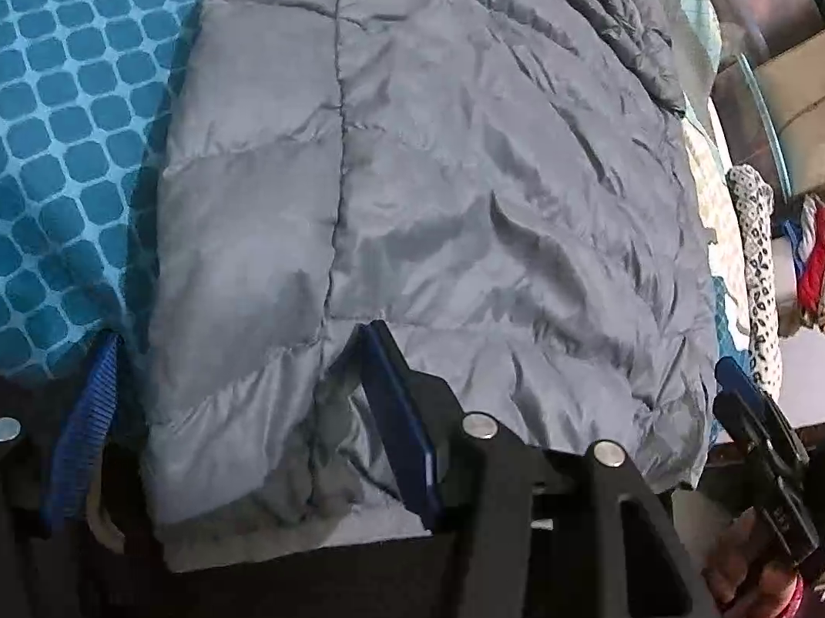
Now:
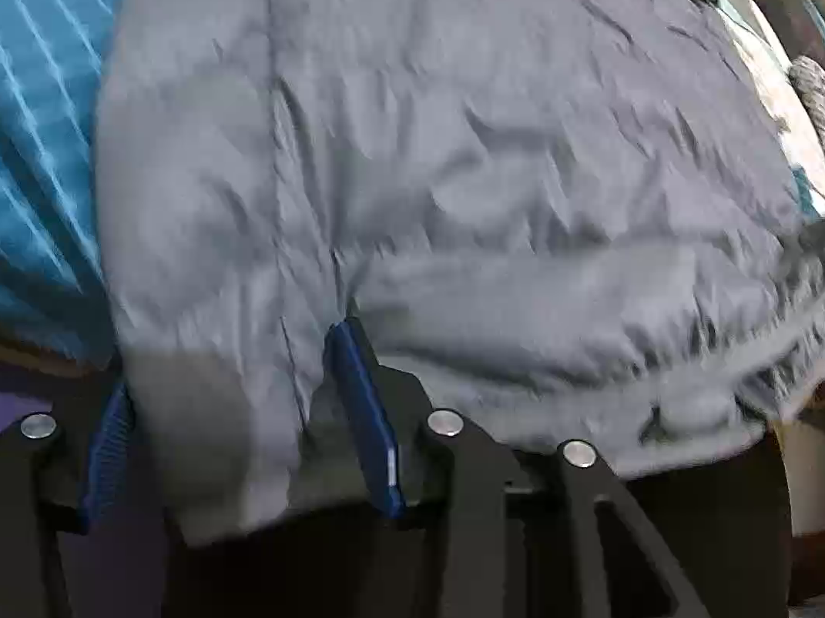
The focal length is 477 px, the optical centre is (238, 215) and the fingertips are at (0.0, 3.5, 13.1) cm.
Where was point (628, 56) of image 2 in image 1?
[600, 168]
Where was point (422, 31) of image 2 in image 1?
[462, 132]
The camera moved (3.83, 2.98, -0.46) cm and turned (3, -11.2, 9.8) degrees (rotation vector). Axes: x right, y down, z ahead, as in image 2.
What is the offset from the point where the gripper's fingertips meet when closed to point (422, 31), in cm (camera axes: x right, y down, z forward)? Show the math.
Same point in image 1: (462, 132)
Lens distortion: large, but it mostly cancels out here
Without the rotation = (462, 132) rotated by (-3, 11.2, -9.8) degrees = (567, 100)
Parallax in x = 567 - 422 = 145 px
Pixels from centre = 567 - 238 = 329 px
Depth = (focal length * move right - pixels from centre * move ahead) / parallax = (477 * 3.83 - 329 * (-0.46)) / 145 = (1826.91 - (-151.34)) / 145 = 1978.25 / 145 = 13.6 cm
Right of the camera ~ 5.9 cm
Down from the camera ~ -5.9 cm
From the fingertips = (right, down, depth) - fingertips = (5.9, -5.9, 13.6) - (0.0, 3.5, 13.1) = (5.9, -9.4, 0.5) cm
Would the fingertips close on that exact spot? no
